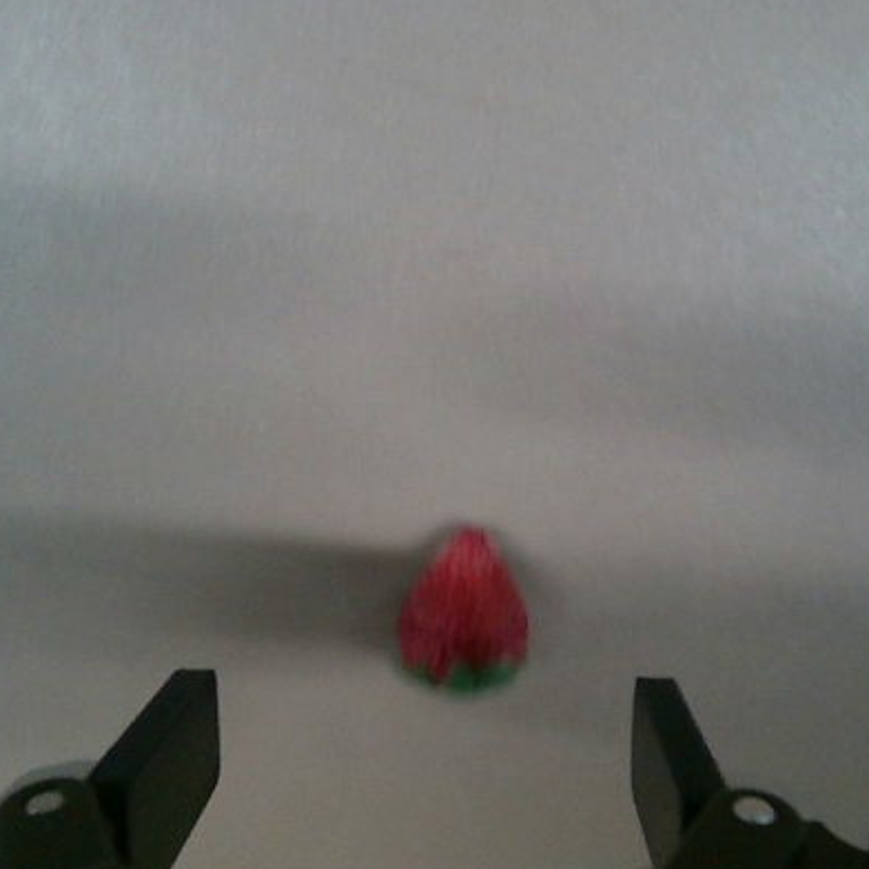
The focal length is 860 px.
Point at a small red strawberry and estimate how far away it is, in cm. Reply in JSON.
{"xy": [464, 615], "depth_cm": 20.7}
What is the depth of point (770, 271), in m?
0.197
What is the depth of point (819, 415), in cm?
20.5
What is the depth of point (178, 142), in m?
0.188
